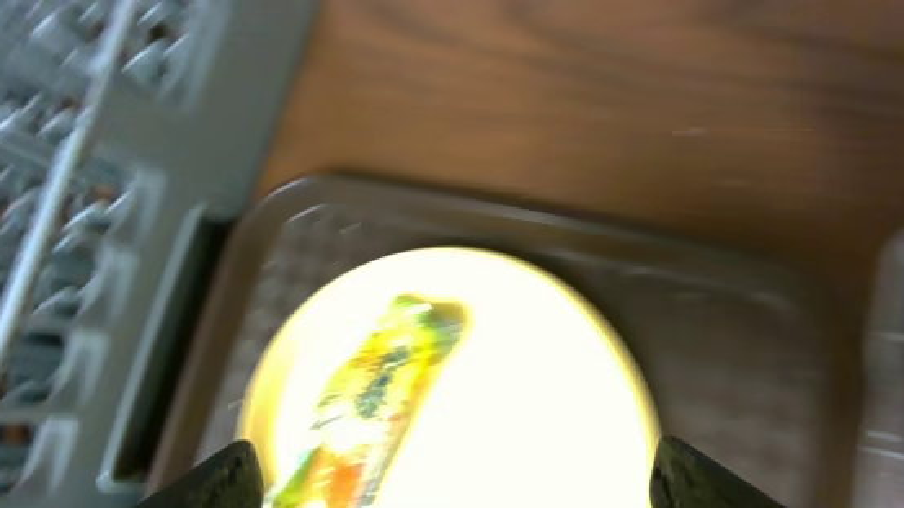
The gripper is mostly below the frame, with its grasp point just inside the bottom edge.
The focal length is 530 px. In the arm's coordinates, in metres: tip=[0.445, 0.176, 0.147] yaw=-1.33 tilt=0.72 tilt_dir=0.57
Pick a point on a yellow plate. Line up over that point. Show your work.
Yellow plate: pixel (513, 503)
Where the gripper would land: (538, 450)
Offset right in the image: about -0.012 m
Offset up in the image: about -0.023 m
Image right, in the arm's axes = (cos(yaw), sin(yaw)) = (cos(-1.33), sin(-1.33)) = (0.238, -0.971)
Image up, in the arm's axes = (-sin(yaw), cos(yaw)) = (0.971, 0.238)
Move = offset right * image right + offset up * image up = -0.012 * (0.238, -0.971) + (-0.023) * (0.971, 0.238) = (-0.025, 0.006) m
Goal = tip + move = (0.445, 0.176) + (-0.025, 0.006) = (0.420, 0.182) m
Distance to move = sqrt((-0.025)^2 + 0.006^2) = 0.026 m
Already lined up (within 0.02 m)? 0.026 >= 0.02, so no
